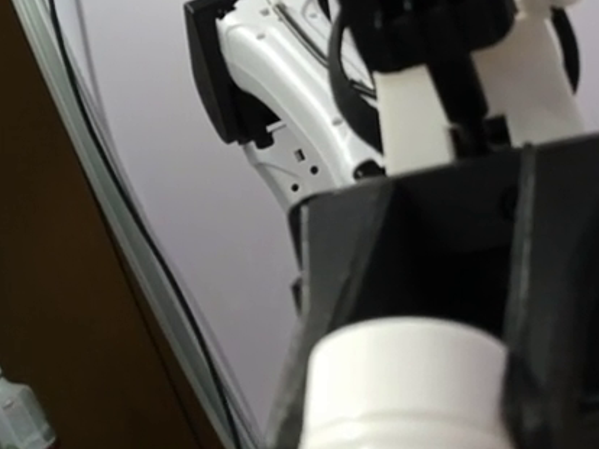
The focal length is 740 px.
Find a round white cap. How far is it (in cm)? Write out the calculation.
Location: (413, 368)
Opposite edges: (308, 373), (502, 373)
Apparent size = 502 − 308 = 194 px
True size ≈ 2.4 cm
Distance = focal length × true size ÷ apparent size = 740 × 2.4 ÷ 194 = 9.2 cm
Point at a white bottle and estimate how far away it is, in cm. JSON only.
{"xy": [12, 414], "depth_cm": 80.2}
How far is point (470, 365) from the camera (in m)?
0.086
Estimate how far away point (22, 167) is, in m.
1.323
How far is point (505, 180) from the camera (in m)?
0.156
